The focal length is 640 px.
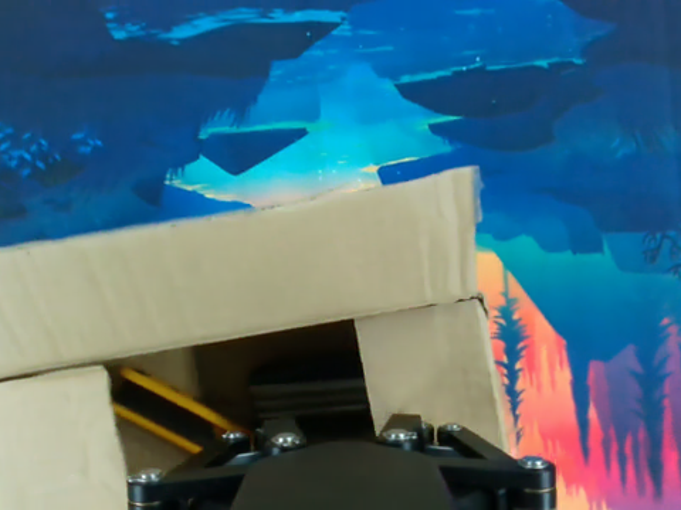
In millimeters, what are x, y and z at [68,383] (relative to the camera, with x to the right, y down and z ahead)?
(-107, 51, 254)

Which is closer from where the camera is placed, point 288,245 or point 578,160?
point 288,245

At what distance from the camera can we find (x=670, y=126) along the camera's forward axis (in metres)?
0.399

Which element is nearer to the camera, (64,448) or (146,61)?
(64,448)

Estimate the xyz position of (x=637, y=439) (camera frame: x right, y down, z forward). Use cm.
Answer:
(18.3, 11.4, 39.4)

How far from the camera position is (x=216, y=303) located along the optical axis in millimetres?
212

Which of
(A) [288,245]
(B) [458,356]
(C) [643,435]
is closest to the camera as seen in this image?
(A) [288,245]

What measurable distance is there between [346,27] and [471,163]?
4.56 inches

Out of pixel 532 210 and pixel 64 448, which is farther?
pixel 532 210

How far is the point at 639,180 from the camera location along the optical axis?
1.307 feet

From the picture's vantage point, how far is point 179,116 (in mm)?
405

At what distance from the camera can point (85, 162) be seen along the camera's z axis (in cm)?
40.4

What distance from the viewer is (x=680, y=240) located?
0.397m

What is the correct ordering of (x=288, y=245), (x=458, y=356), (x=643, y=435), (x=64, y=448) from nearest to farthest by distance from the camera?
(x=288, y=245)
(x=458, y=356)
(x=64, y=448)
(x=643, y=435)

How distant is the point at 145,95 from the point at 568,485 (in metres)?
0.358

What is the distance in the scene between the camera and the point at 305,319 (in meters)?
0.215

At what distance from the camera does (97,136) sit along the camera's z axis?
0.405m

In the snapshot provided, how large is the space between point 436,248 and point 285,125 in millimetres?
196

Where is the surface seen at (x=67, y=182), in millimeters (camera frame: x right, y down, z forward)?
(-171, -46, 404)

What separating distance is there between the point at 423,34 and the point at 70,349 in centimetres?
28.1

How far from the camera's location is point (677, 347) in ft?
1.296

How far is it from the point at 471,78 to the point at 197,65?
0.172 m
